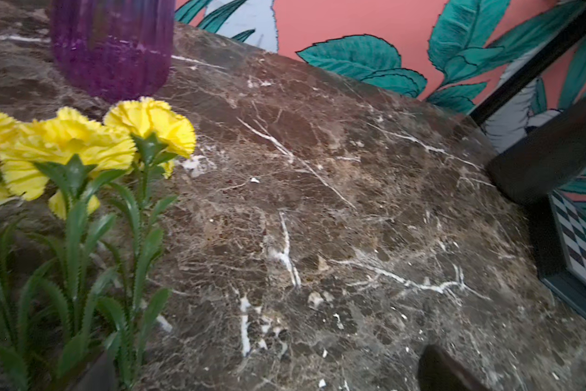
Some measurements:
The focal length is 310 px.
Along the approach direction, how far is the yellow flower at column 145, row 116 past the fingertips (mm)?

Around 169 millimetres to go.

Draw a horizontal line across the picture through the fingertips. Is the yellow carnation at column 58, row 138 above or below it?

The yellow carnation at column 58, row 138 appears above the fingertips in the picture.

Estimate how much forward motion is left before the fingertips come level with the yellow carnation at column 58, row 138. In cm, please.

That'd be 11.6 centimetres.

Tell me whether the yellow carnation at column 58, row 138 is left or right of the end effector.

Left, that's it.

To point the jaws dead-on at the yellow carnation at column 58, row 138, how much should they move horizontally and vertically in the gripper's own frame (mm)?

Move the gripper 122 millimetres left and 27 millimetres up.

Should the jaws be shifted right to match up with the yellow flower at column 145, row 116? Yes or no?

No

